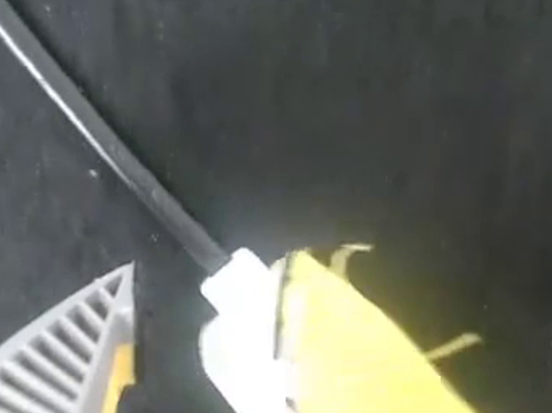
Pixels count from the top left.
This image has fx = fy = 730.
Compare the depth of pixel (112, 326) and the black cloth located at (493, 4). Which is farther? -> the black cloth located at (493, 4)
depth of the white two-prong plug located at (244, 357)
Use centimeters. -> 13.6 centimeters
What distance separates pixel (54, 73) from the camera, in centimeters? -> 11.9 centimeters
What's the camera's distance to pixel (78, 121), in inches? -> 4.8 inches
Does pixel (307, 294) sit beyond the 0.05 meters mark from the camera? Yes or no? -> yes
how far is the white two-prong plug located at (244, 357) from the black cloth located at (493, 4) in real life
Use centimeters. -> 7.7 centimeters
